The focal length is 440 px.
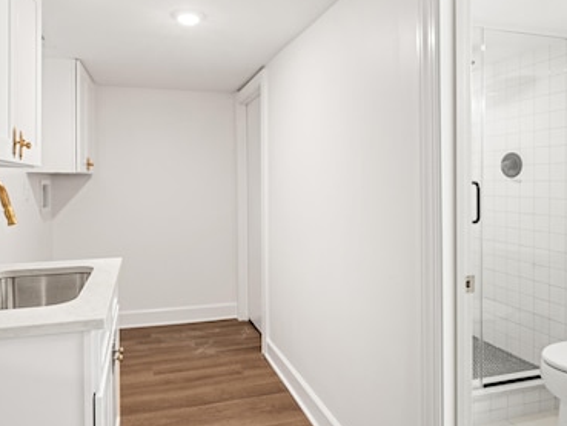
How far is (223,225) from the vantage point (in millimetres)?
4451

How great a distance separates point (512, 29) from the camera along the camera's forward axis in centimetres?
264

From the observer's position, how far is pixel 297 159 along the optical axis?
2.76m

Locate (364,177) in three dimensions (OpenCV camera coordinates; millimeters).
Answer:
(356, -162, 1970)

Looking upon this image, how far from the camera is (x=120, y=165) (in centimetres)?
407

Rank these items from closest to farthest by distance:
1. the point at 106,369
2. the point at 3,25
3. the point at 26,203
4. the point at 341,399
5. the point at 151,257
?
the point at 3,25 → the point at 106,369 → the point at 341,399 → the point at 26,203 → the point at 151,257

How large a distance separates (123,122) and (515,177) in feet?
10.7

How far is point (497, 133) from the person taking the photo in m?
2.89

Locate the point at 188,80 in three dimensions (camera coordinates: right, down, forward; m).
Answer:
(-0.85, -1.17, 3.80)

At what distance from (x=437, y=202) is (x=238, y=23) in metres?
1.58

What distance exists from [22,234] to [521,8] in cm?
324

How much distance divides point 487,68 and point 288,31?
4.27ft

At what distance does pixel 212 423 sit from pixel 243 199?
2.21m

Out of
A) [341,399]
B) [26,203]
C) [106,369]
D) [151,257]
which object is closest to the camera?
[106,369]

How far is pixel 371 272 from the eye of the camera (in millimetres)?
1963

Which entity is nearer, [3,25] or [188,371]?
[3,25]

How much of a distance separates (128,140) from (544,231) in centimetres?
342

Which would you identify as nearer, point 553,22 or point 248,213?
point 553,22

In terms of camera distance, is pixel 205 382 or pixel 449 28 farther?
pixel 205 382

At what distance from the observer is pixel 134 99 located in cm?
405

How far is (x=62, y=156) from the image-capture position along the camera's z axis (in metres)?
3.05

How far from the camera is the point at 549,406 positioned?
9.26 feet

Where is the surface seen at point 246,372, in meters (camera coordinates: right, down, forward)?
(-0.27, 1.14, 3.28)
